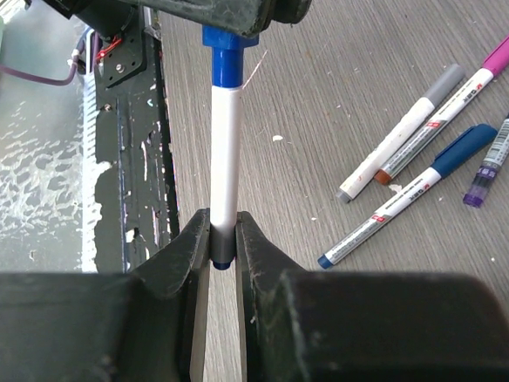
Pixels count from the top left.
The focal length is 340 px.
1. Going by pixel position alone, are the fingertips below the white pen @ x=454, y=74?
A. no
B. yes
B
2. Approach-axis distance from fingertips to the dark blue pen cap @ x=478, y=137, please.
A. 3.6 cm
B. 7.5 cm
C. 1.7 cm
B
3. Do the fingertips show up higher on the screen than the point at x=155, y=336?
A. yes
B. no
A
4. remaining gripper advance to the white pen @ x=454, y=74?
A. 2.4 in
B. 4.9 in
B
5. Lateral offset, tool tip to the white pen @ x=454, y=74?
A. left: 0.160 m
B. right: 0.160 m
B
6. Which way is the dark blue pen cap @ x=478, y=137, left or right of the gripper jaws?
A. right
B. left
A
